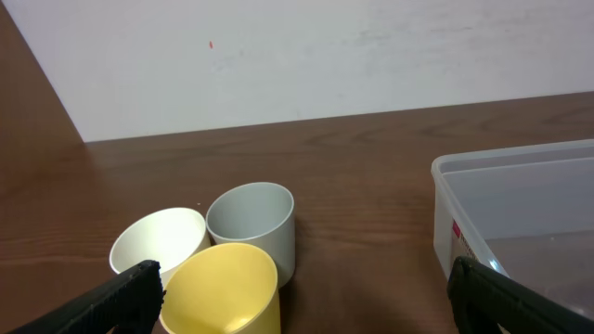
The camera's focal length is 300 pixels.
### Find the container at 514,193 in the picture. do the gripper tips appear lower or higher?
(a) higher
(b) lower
(b) lower

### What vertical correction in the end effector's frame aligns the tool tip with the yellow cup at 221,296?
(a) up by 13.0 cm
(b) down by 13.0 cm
(b) down by 13.0 cm

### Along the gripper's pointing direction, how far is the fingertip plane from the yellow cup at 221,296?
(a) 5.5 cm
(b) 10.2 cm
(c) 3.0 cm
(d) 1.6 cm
(b) 10.2 cm

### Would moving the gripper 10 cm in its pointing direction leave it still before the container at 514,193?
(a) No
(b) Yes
(b) Yes

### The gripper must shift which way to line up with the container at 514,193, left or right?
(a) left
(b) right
(b) right

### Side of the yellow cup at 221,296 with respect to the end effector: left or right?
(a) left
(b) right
(a) left

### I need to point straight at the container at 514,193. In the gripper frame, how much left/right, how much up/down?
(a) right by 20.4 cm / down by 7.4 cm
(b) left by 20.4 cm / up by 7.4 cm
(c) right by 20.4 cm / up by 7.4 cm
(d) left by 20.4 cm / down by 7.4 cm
(a) right by 20.4 cm / down by 7.4 cm

